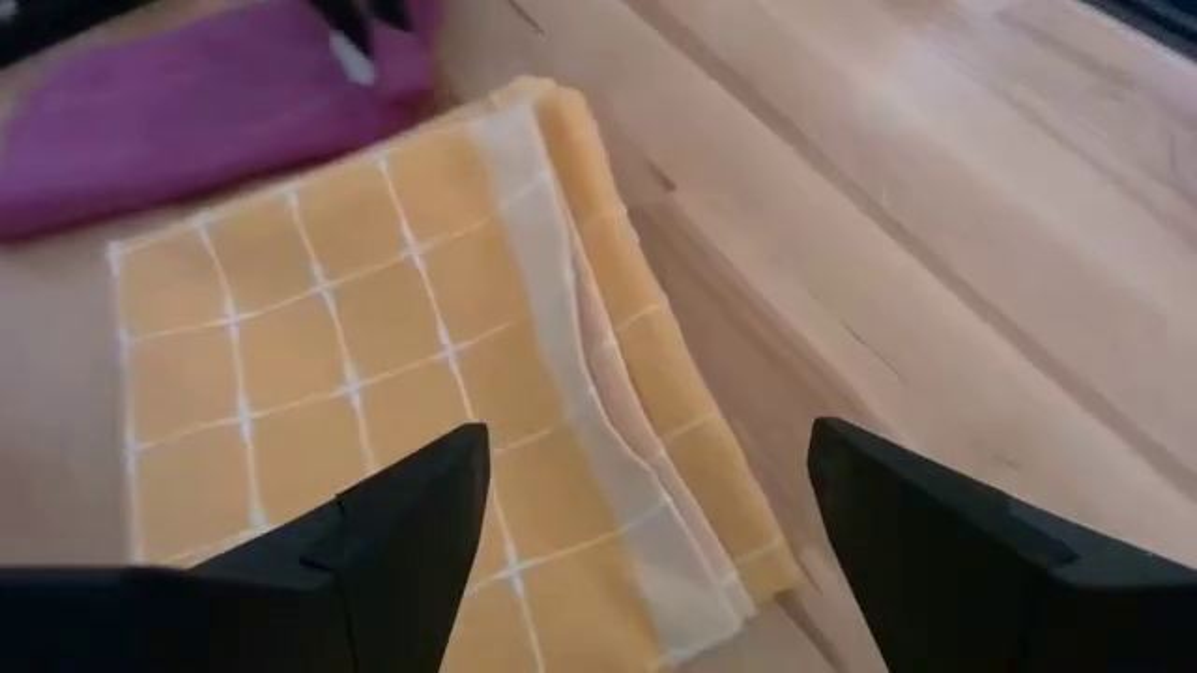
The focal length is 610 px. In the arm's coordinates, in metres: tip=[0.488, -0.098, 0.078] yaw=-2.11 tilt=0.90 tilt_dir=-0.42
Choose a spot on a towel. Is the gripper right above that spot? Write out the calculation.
Towel: at (644, 543)
Spot straight below the gripper: (679, 541)
Error right in the image ≈ -0.010 m
Error up in the image ≈ 0.000 m
Image right, in the arm's axes = (cos(yaw), sin(yaw)) = (cos(-2.11), sin(-2.11)) = (-0.513, -0.858)
Image up, in the arm's axes = (-sin(yaw), cos(yaw)) = (0.858, -0.513)
Move = error right × image right + error up × image up = -0.010 × (-0.513, -0.858) + 0.000 × (0.858, -0.513) = (0.005, 0.009) m
Goal = tip + move = (0.488, -0.098) + (0.005, 0.009) = (0.493, -0.089) m
Distance to move = √(0.005² + 0.009²) = 0.010 m
Lined up (within 0.02 m)? 0.010 < 0.02, so yes
